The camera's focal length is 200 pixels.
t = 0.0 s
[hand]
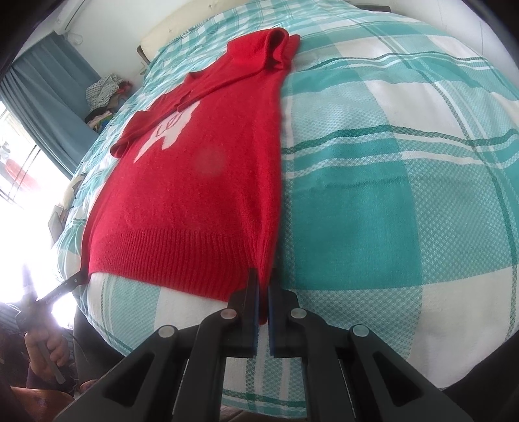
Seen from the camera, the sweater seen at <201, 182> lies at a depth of 145 mm.
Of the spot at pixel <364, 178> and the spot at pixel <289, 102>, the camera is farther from the spot at pixel <289, 102>.
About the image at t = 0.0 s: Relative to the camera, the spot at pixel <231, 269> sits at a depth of 110 mm.
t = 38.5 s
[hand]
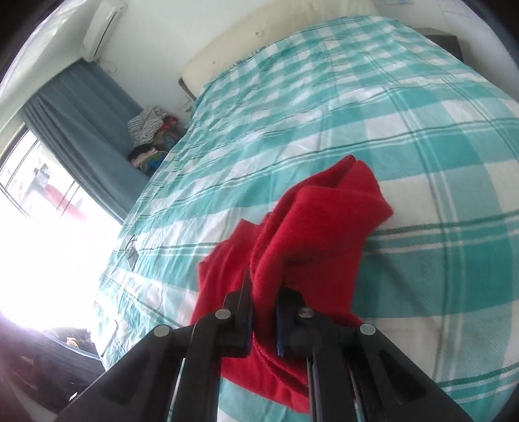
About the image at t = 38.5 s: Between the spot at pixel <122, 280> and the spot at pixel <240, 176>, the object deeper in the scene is the spot at pixel <122, 280>.
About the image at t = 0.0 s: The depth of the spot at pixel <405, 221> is 81 mm.
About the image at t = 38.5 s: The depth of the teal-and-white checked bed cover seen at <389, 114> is 288 mm.
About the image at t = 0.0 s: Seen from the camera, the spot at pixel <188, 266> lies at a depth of 122 mm.
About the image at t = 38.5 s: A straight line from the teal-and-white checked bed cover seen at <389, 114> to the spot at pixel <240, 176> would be 362 mm long.
